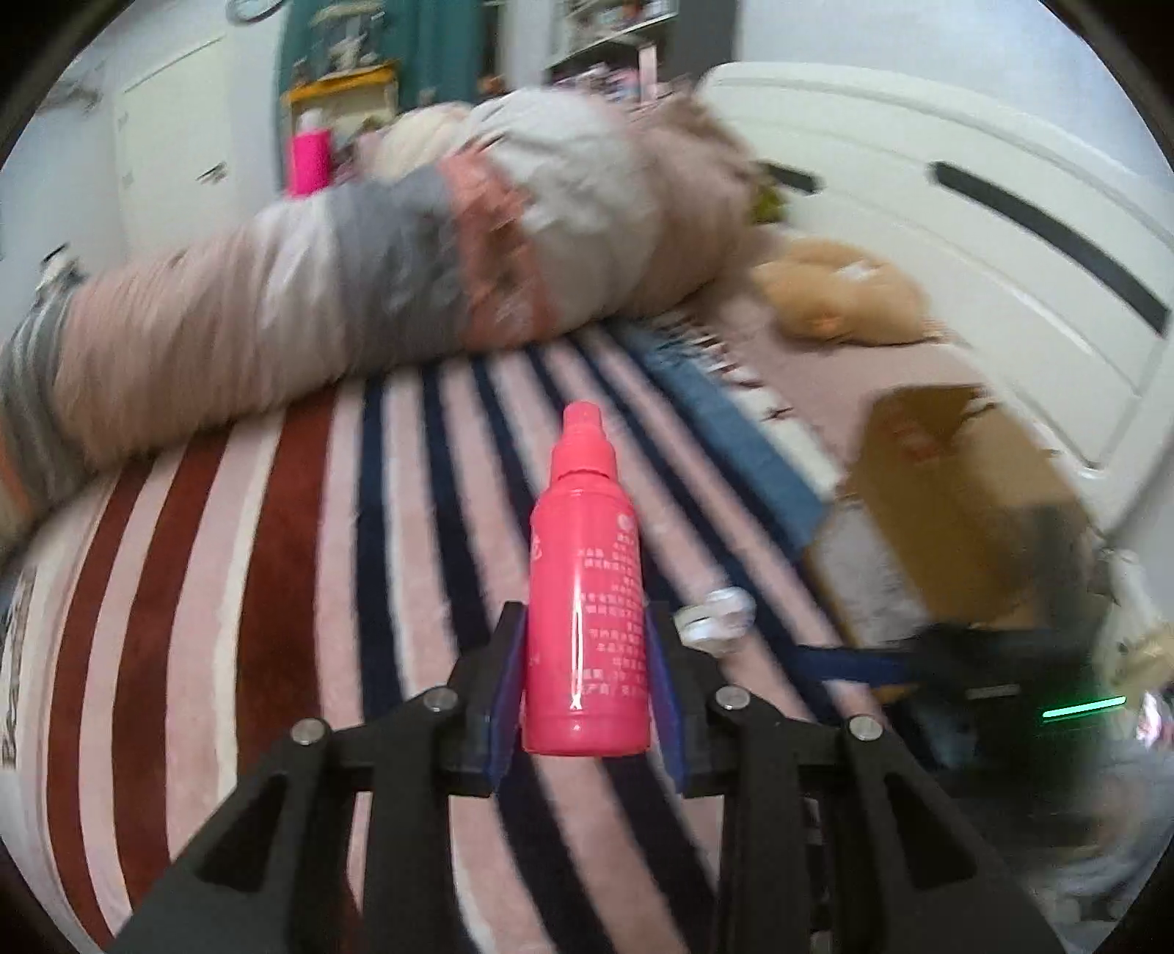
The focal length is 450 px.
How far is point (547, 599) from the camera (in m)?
0.121
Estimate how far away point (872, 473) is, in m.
0.246
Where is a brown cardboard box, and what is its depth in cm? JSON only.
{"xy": [947, 481], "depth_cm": 17.9}
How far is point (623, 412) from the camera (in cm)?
49.8
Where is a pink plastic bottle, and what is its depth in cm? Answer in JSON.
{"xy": [585, 621], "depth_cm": 11.3}
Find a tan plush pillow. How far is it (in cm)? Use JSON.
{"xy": [825, 289], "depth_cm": 46.8}
